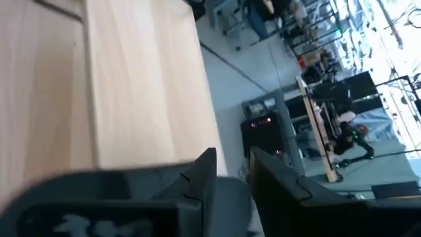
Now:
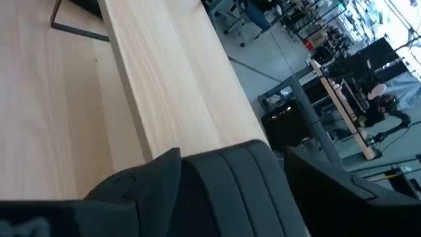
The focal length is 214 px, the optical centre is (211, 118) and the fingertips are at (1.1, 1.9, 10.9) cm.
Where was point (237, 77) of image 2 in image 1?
[209, 90]
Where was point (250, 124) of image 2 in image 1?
[211, 138]
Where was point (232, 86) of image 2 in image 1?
[202, 100]
